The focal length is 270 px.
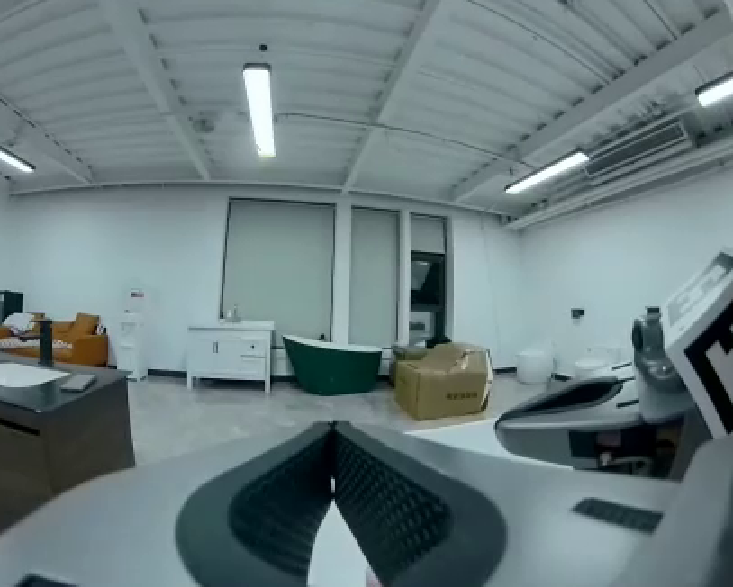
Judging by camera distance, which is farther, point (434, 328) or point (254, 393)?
point (434, 328)

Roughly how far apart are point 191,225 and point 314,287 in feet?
5.98

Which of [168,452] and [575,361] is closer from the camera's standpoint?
[168,452]

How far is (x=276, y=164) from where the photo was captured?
9.575ft

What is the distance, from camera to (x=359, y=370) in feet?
10.02

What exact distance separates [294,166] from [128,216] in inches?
92.14

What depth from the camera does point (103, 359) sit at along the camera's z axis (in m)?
2.44

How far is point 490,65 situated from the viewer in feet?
5.55

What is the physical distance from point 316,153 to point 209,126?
46.57 inches

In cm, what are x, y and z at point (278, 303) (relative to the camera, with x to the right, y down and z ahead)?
(-113.8, 13.1, 337.8)

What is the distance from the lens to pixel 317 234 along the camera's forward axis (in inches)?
142.21

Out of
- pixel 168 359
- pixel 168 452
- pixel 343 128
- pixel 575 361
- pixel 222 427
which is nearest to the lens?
pixel 168 452

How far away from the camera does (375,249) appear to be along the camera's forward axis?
385.4cm

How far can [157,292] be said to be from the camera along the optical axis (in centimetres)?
279.0

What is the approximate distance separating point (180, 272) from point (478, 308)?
4.28m

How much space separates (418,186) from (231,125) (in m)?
2.60

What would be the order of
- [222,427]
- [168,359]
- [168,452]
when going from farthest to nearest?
[168,359] → [222,427] → [168,452]

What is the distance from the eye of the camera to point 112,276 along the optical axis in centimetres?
258.2

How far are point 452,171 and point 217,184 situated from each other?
3.18 meters

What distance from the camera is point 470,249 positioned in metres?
4.22

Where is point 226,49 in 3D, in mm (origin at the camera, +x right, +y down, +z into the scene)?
(-888, -1673, 1298)

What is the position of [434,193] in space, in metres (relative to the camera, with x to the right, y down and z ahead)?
(1.033, -1.470, 3.886)

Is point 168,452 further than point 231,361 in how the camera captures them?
No
